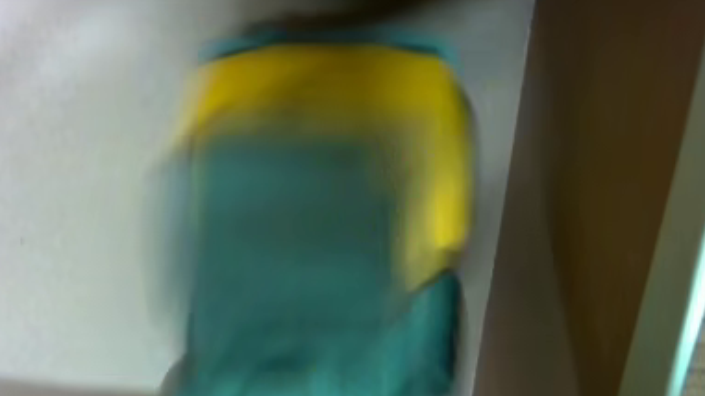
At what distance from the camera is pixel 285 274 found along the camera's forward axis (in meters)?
0.09

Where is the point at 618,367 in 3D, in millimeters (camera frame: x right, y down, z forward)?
(39, 25, 89)

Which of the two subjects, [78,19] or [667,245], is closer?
[667,245]

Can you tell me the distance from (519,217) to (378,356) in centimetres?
7.4

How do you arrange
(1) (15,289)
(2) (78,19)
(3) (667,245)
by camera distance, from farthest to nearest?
1. (1) (15,289)
2. (2) (78,19)
3. (3) (667,245)

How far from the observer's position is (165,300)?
173 mm

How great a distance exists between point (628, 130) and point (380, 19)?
76mm

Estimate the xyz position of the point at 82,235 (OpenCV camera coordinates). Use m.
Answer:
(-0.078, 0.011, 0.168)

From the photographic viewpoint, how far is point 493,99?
0.16 metres

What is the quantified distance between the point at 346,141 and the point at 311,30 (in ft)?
0.24

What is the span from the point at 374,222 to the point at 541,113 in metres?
0.07

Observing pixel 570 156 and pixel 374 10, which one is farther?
pixel 374 10

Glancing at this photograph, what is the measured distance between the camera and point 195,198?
87mm

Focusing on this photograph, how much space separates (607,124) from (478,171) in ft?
0.20

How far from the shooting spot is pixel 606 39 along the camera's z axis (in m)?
0.11

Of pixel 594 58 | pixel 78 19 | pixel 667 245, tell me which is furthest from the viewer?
pixel 78 19

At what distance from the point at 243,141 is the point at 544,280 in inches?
2.90

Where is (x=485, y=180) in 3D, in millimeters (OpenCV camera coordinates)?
(35, -5, 165)

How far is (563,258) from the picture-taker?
11.9 centimetres

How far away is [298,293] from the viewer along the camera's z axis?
8.8cm

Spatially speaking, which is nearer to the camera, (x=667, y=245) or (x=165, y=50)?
(x=667, y=245)

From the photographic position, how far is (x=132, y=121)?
0.522ft

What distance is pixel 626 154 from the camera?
9.6cm
